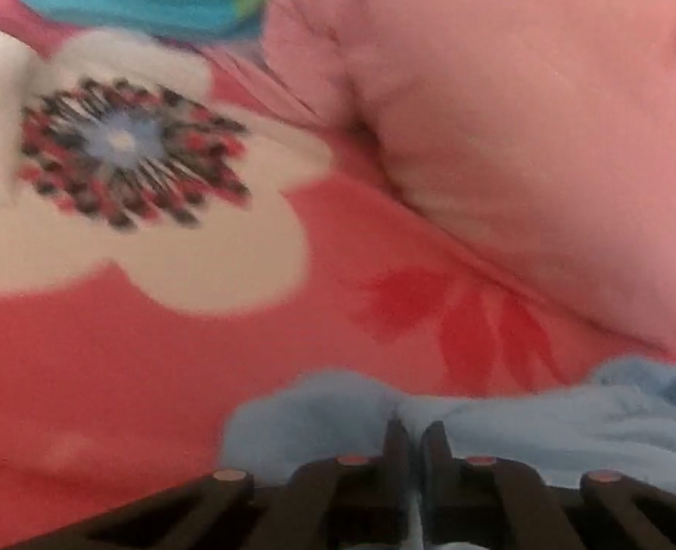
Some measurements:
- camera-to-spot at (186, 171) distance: 28.2 cm
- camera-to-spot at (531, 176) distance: 27.7 cm
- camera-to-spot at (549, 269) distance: 30.9 cm
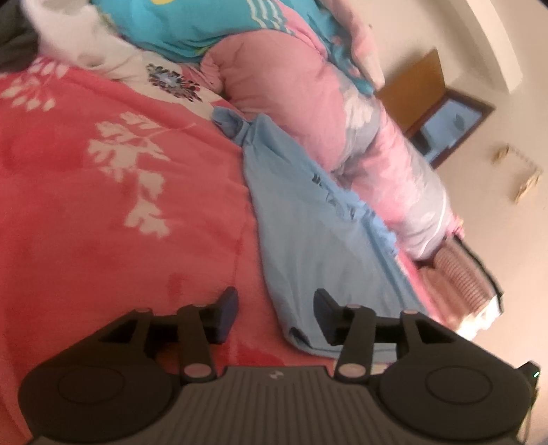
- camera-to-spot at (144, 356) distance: 5.9 cm
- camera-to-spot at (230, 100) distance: 49.7 cm
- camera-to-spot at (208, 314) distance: 10.4 cm
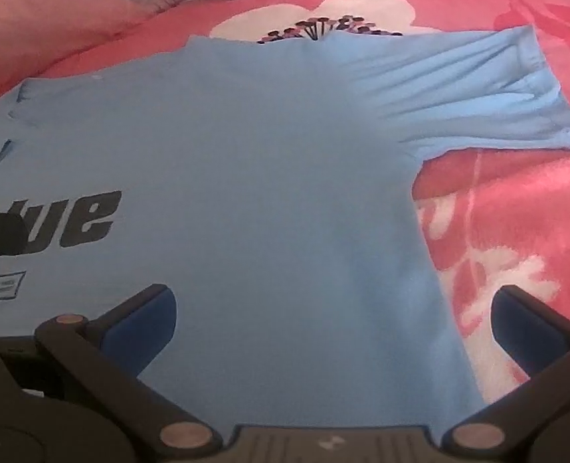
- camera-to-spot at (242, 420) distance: 16.7 cm
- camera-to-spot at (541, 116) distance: 26.4 cm
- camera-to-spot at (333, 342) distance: 18.1 cm
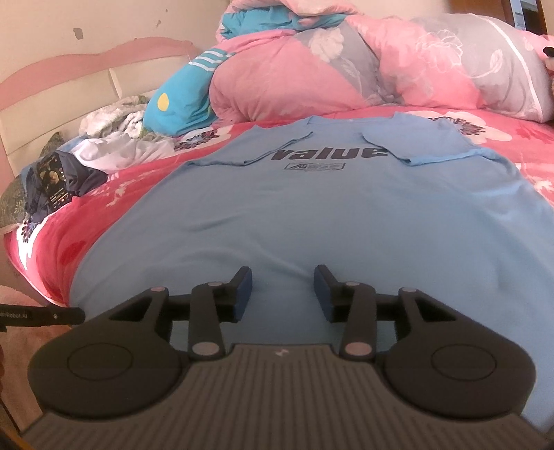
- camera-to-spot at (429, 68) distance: 43.8 cm
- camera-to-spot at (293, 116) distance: 59.7 cm
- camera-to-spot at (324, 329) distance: 12.6 cm
